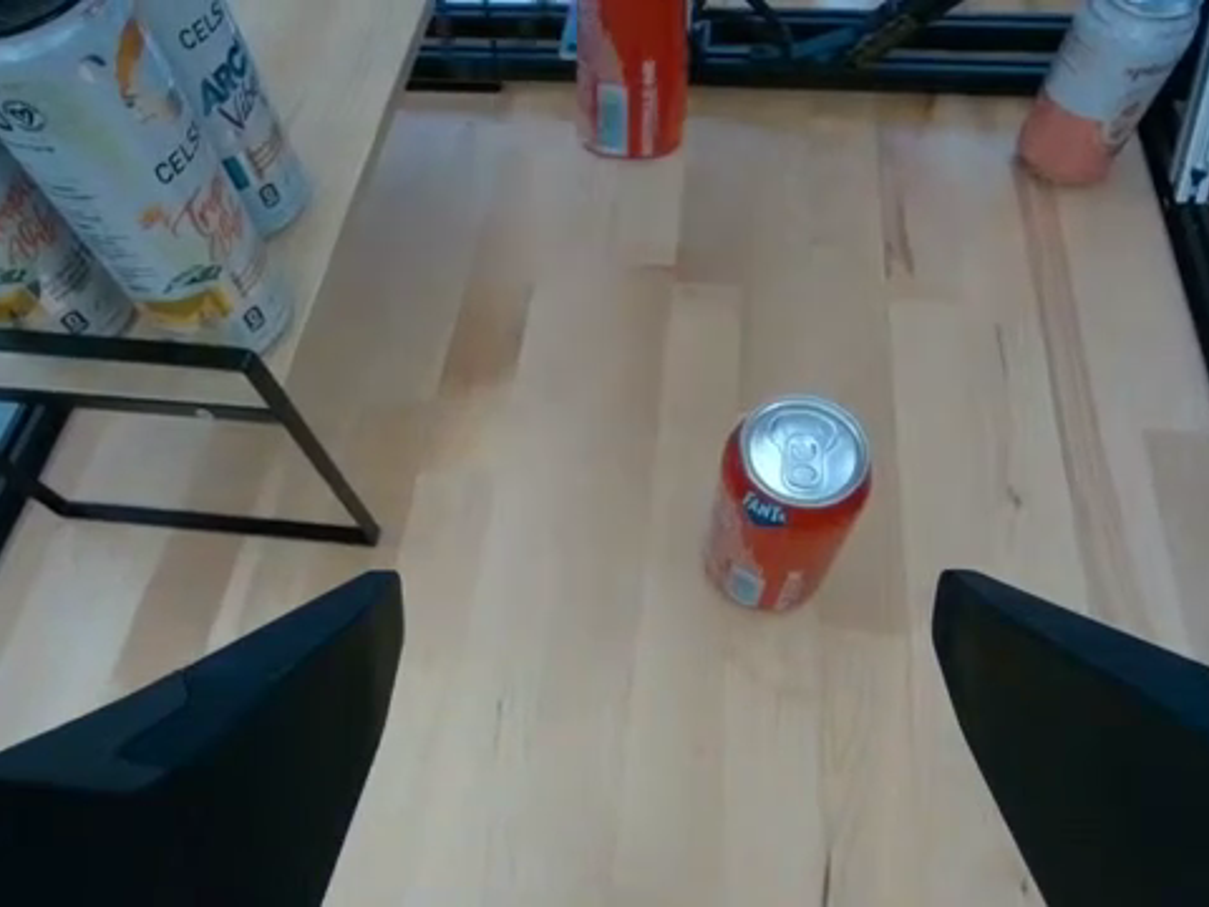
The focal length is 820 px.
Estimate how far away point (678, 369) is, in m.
0.514
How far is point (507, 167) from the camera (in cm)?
61.1
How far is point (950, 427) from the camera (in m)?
0.484
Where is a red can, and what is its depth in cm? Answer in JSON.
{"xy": [641, 127], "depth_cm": 58.0}
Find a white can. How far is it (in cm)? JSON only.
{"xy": [59, 66], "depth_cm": 22.8}
